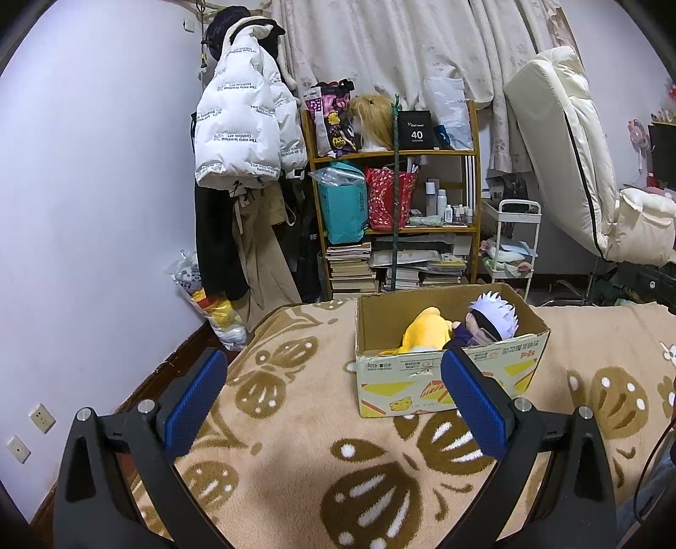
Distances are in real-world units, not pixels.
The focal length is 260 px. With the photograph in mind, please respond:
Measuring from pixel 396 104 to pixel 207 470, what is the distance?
119.1cm

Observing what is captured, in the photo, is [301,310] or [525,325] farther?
[301,310]

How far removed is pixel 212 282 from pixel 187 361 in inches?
17.91

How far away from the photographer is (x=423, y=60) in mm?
827

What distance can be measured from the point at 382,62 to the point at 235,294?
1270 mm

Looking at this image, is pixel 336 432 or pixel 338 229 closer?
pixel 336 432

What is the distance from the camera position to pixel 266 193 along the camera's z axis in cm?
103.9

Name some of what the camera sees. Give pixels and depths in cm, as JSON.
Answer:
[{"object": "bed blanket", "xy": [295, 444], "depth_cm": 27.9}, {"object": "yellow plush", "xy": [424, 334], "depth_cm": 34.7}, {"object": "white-haired doll", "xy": [491, 323], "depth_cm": 28.7}, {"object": "cardboard box", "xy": [414, 382], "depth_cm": 26.3}]

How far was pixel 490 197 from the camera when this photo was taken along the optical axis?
3.313ft

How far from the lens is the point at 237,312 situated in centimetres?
108.5

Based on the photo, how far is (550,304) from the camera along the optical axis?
95.1cm

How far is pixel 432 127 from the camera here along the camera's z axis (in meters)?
0.869

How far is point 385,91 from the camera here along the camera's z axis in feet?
3.230

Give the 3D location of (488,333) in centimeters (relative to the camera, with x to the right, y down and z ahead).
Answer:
(19.6, 7.5, 28.6)

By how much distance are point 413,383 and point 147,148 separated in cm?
122.0

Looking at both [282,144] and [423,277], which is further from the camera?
[423,277]

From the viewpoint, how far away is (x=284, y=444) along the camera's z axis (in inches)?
11.00

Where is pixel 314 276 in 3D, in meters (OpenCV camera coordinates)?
(-0.096, 0.006, 1.234)
